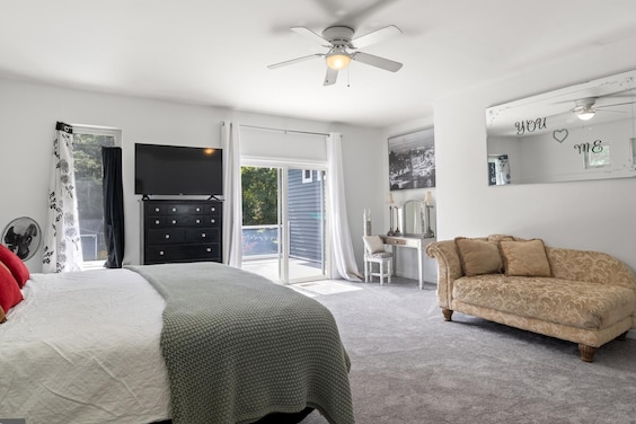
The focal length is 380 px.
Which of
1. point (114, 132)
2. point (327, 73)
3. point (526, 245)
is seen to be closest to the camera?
point (327, 73)

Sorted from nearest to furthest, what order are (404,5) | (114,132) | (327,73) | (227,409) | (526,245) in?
(227,409) → (404,5) → (327,73) → (526,245) → (114,132)

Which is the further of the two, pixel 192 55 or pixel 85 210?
pixel 85 210

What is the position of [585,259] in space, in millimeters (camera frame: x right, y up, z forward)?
(2465, -440, 3599)

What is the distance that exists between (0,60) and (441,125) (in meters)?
4.94

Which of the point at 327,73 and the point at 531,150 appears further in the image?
the point at 531,150

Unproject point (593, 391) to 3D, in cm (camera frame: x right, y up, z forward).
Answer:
(170, -111, 243)

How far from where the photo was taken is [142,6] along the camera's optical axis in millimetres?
2644

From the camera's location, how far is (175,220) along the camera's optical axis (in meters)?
4.55

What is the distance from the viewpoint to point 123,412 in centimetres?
141

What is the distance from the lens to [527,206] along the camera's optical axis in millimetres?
4192

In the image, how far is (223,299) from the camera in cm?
195

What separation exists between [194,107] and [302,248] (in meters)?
2.71

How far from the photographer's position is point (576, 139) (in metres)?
3.75

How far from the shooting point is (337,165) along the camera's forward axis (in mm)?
6284

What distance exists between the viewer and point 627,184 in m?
3.46

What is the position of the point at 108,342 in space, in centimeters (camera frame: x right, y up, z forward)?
(-82, -51, 148)

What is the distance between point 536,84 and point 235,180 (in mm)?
3788

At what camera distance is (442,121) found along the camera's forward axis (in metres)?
5.11

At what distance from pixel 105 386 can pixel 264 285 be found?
1071 mm

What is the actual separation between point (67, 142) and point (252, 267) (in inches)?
115

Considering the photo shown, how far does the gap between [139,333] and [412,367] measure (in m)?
1.99

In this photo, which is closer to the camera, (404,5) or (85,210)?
(404,5)
